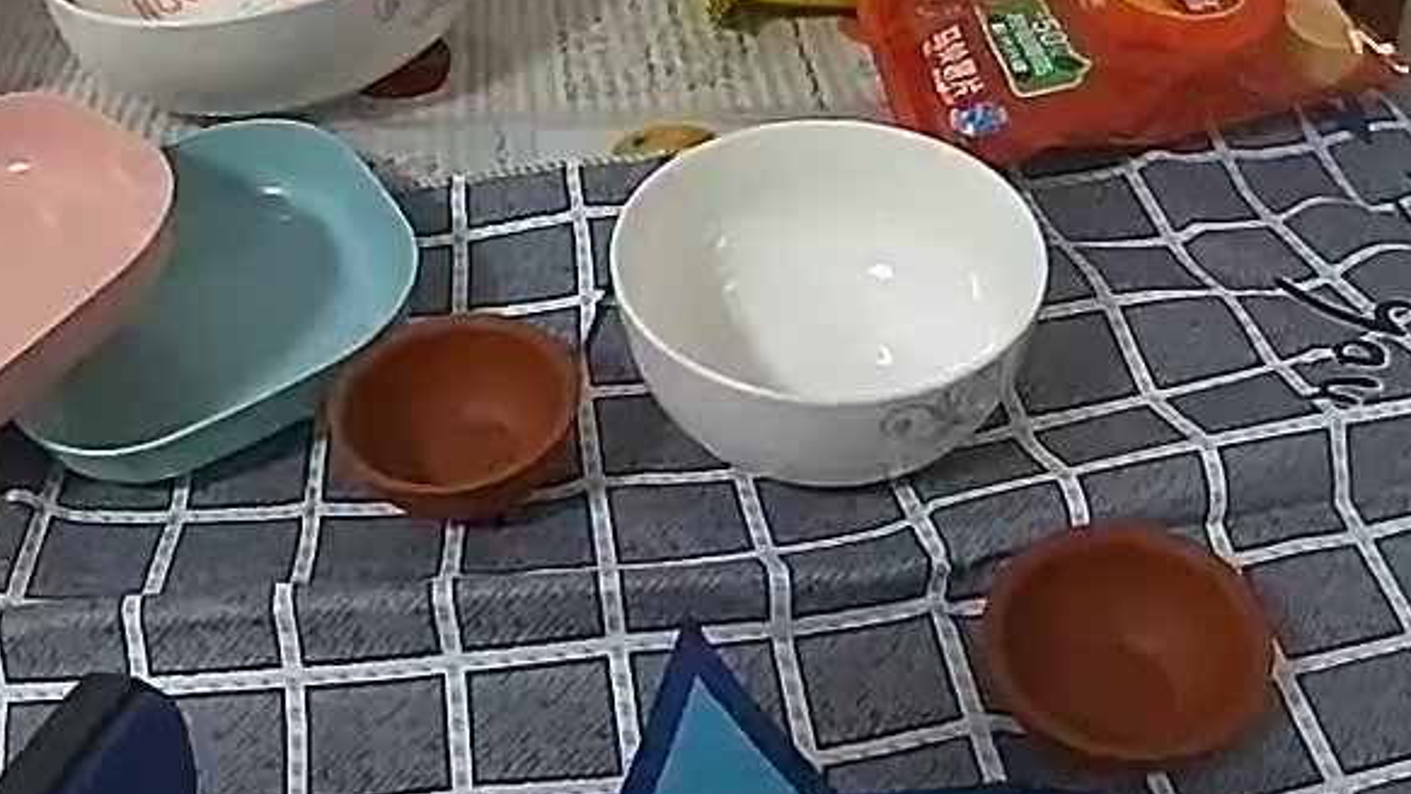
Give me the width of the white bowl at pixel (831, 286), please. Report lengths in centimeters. roughly 12.0cm
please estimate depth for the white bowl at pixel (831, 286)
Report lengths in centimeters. roughly 46.5cm
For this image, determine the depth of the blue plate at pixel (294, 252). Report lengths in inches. roughly 19.6in
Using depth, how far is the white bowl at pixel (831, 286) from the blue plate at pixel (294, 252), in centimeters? roughly 19.0cm
